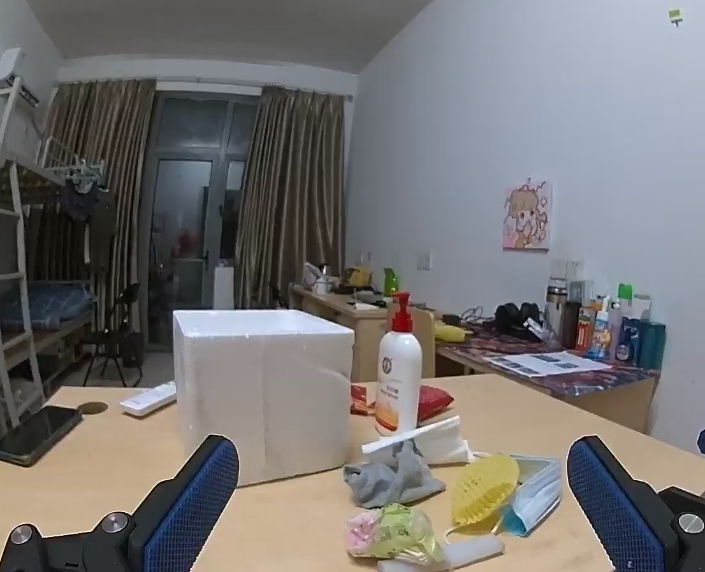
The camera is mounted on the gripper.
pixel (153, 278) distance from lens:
3.6 metres.
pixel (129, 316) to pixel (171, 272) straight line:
0.7 metres.
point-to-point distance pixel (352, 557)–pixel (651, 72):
1.6 metres.
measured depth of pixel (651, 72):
0.9 metres.
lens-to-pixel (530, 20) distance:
1.5 metres.
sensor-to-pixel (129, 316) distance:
3.1 metres.
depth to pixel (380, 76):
3.3 metres.
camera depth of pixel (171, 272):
3.6 metres.
